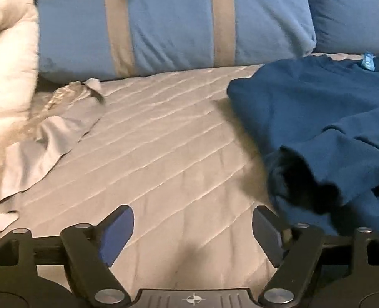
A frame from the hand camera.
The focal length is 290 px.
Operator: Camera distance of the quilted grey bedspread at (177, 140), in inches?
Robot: about 13.8 inches
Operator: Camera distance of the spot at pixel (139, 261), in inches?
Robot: about 8.0 inches
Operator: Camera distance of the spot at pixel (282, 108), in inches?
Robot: about 12.7 inches
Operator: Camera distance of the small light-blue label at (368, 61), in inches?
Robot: about 17.0 inches
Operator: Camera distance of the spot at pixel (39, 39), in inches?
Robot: about 18.7 inches
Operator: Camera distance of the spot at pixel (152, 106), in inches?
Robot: about 17.8 inches
